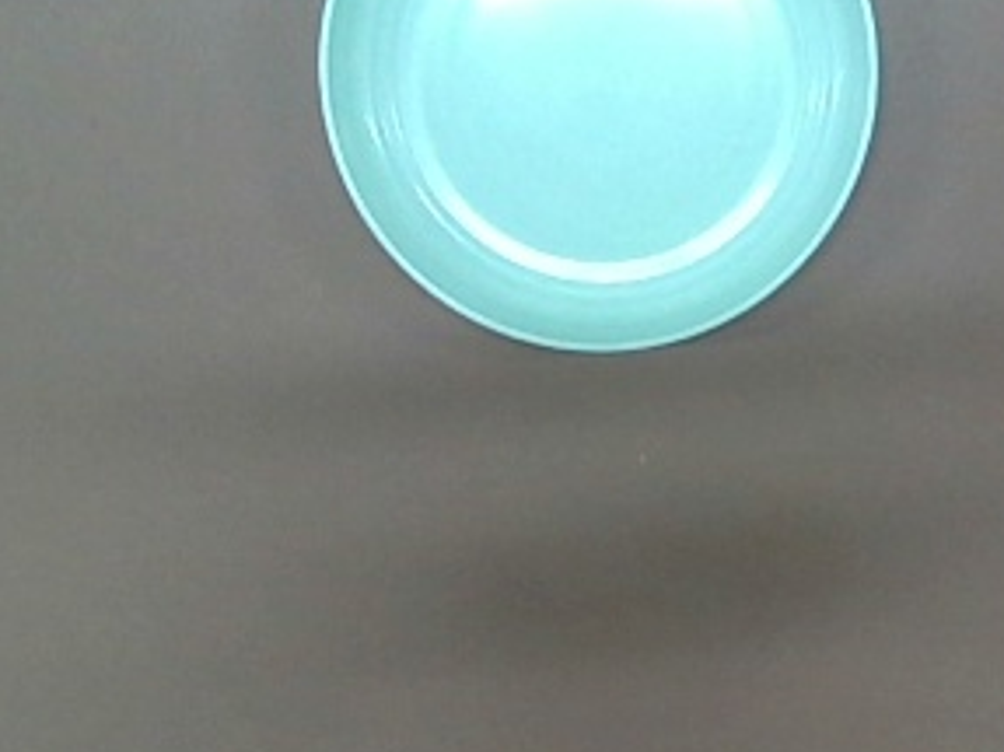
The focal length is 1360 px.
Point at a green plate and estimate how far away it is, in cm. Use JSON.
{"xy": [596, 68], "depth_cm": 49.8}
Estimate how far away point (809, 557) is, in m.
0.543
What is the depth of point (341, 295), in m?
0.518
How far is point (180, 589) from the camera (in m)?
0.541
